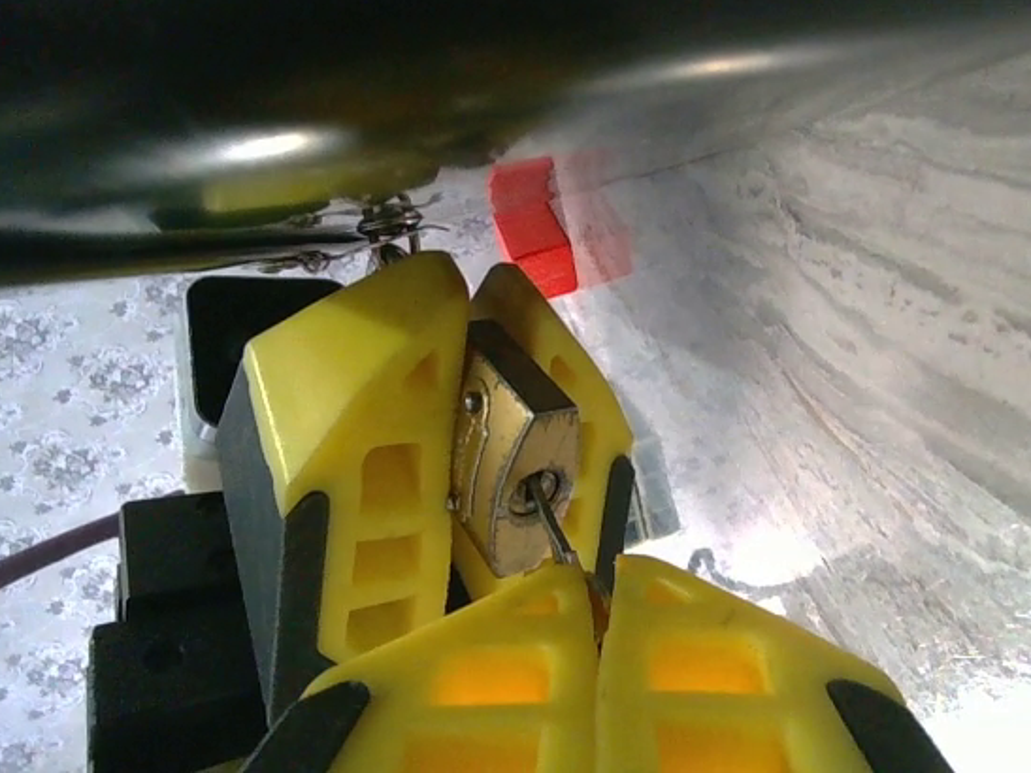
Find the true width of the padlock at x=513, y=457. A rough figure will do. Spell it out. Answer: Two centimetres.
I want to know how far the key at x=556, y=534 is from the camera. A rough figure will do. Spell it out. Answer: Eleven centimetres.
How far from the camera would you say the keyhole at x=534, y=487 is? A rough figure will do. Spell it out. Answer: Ten centimetres.
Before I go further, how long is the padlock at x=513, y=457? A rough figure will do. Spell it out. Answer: Three centimetres.
